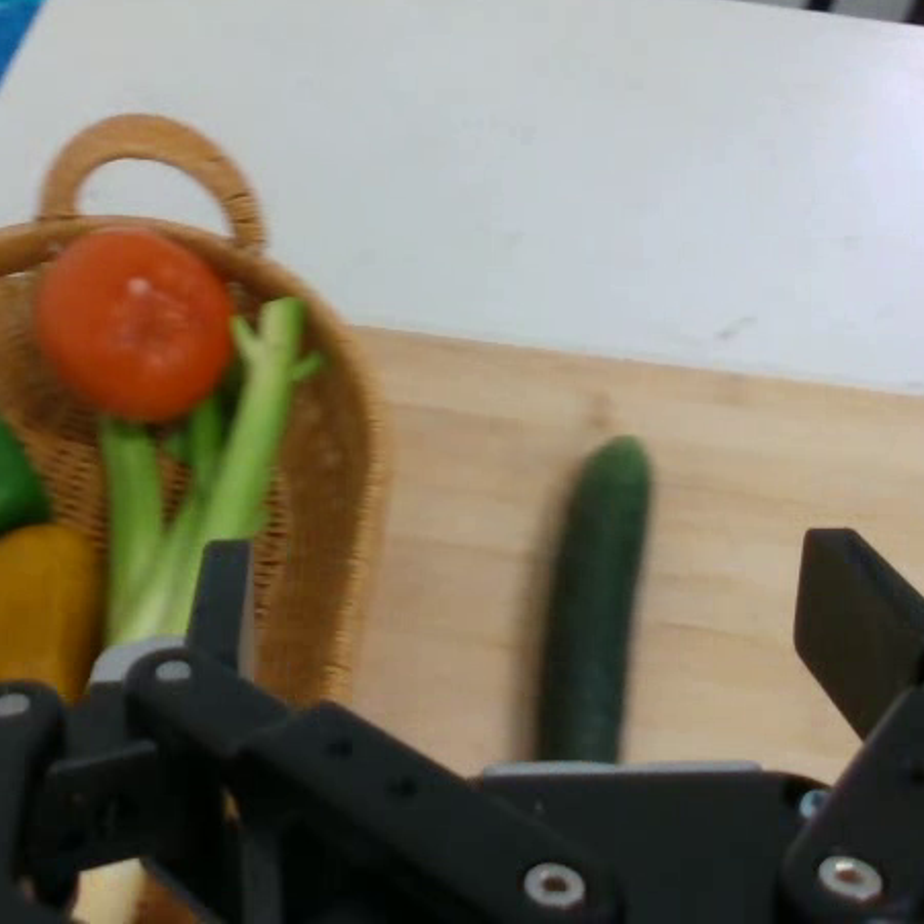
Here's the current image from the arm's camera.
The physical width of the tomato at (136, 314) comes out to 90 mm.
The distance from the camera to the dark green cucumber at (599, 556) comes out to 530 mm.
The z-distance from the camera to the tomato at (136, 314) is 534 mm.
